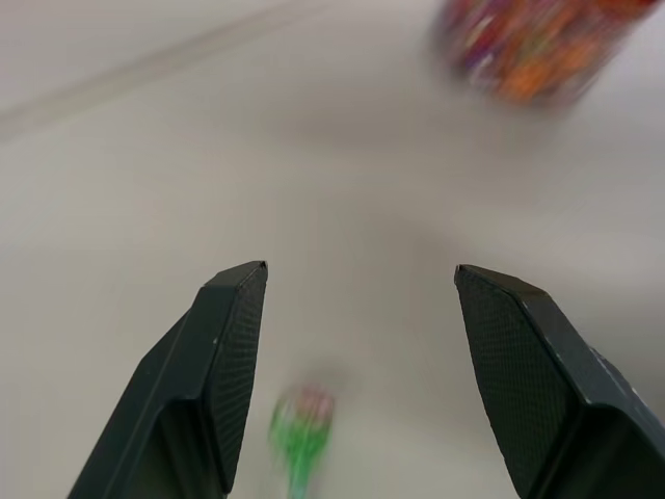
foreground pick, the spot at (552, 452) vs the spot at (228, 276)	The spot at (552, 452).
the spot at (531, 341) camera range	67mm.
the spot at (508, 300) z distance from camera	76mm.
